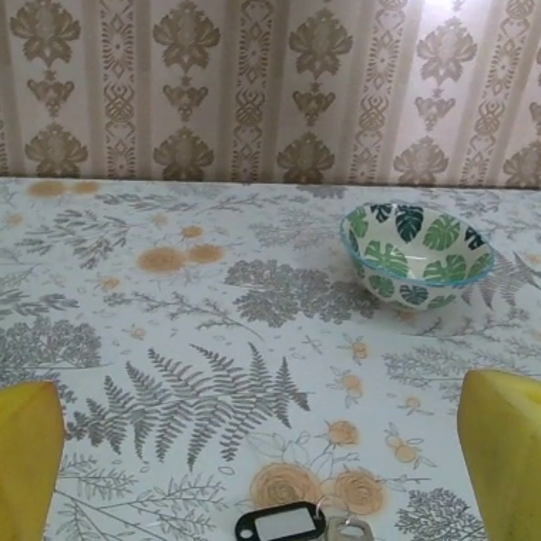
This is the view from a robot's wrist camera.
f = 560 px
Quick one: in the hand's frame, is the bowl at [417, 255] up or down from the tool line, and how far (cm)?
down 19.1
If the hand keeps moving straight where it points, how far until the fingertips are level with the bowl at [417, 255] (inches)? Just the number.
14.1
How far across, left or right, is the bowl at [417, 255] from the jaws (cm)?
right 14.8
